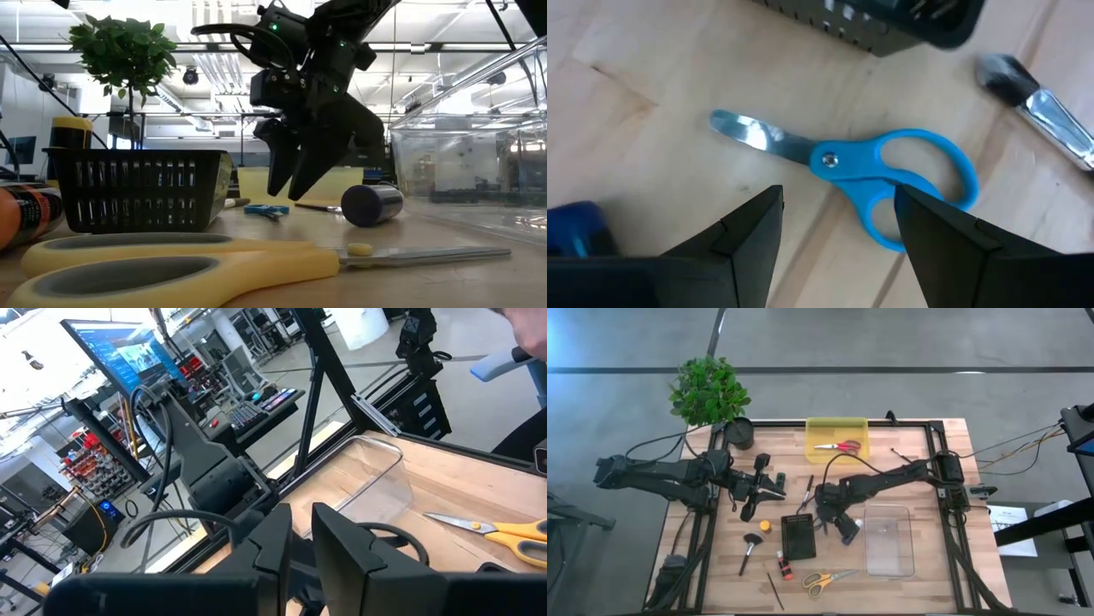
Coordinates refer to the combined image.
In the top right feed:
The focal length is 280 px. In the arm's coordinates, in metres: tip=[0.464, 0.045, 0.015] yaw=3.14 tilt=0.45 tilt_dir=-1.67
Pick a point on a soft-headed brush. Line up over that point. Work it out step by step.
Soft-headed brush: pixel (1034, 95)
Spot straight below the gripper: (840, 197)
Error right in the image ≈ 0.093 m
Error up in the image ≈ 0.048 m
Image right, in the arm's axes = (cos(yaw), sin(yaw)) = (cos(3.14), sin(3.14)) = (-1.000, 0.002)
Image up, in the arm's axes = (-sin(yaw), cos(yaw)) = (-0.002, -1.000)
Move = error right · image right + error up · image up = 0.093 · (-1.000, 0.002) + 0.048 · (-0.002, -1.000) = (-0.093, -0.048) m
Goal = tip + move = (0.464, 0.045) + (-0.093, -0.048) = (0.371, -0.003) m
Distance to move = √((-0.093)² + (-0.048)²) = 0.105 m
Lined up before moving (within 0.02 m)? 0.105 ≥ 0.02, so no
